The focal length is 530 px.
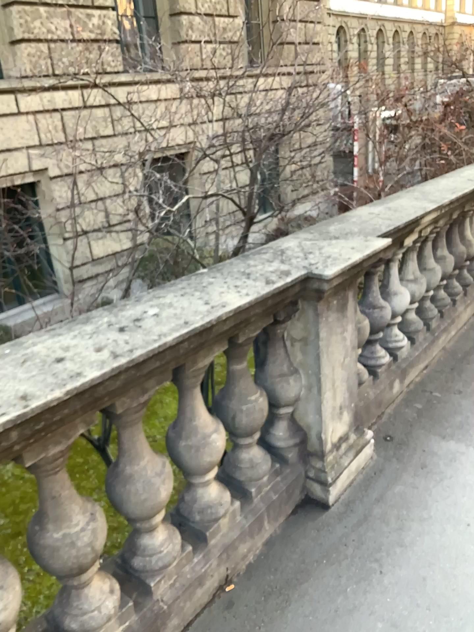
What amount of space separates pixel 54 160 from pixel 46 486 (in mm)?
1502

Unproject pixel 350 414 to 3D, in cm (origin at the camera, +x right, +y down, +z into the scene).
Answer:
(51, 47, 236)

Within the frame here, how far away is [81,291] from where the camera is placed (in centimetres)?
234

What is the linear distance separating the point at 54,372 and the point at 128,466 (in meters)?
0.50

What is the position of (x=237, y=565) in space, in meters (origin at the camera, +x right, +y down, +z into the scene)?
(0.00, 0.92, 1.90)

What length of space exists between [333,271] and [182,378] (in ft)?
2.11

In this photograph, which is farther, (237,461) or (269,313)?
(237,461)

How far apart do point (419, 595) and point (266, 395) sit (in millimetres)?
857

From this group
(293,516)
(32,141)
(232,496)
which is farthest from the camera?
(32,141)

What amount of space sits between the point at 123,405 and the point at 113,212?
1.16 metres

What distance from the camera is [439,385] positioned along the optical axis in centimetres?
311

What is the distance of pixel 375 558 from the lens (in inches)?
76.5

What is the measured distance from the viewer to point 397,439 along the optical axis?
2.62m

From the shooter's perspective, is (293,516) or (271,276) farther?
(293,516)

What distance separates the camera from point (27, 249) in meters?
2.38

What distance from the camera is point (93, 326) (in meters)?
1.38

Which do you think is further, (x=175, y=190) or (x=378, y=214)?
(x=378, y=214)

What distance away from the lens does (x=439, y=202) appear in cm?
267

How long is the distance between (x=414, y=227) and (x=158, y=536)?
1661 mm

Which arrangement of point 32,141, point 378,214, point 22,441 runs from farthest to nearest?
point 378,214 → point 32,141 → point 22,441

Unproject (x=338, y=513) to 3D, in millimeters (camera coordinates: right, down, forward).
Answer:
(418, 835, 2166)

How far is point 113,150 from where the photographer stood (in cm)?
234

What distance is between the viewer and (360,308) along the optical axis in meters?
2.54
